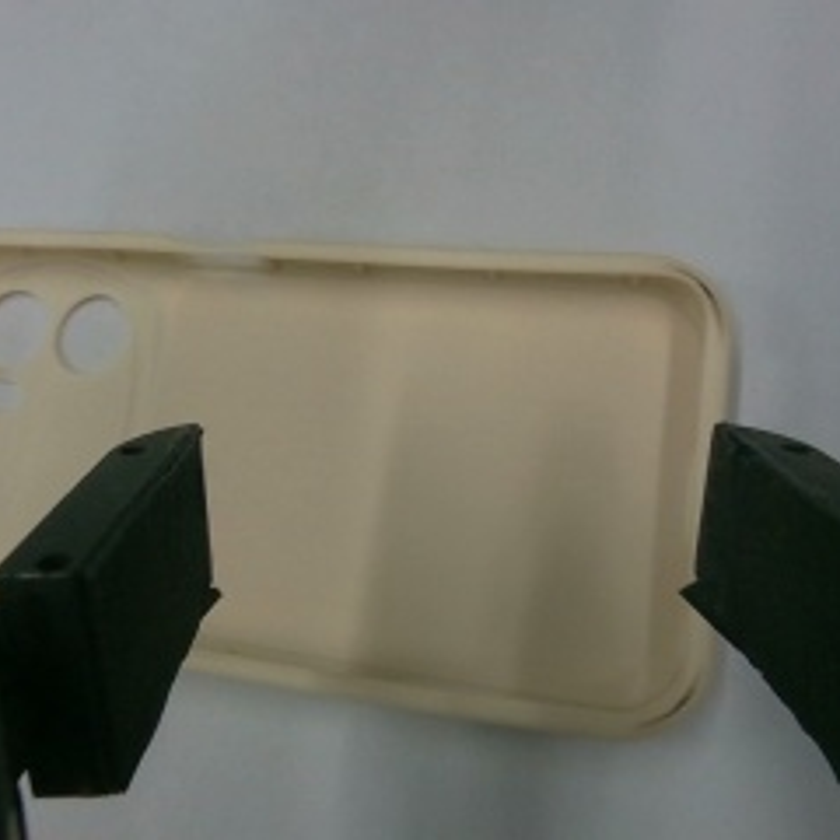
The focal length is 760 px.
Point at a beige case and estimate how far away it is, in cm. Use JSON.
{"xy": [453, 407], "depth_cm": 14.7}
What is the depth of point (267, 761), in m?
0.139
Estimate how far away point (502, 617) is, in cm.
13.6
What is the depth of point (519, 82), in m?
0.160
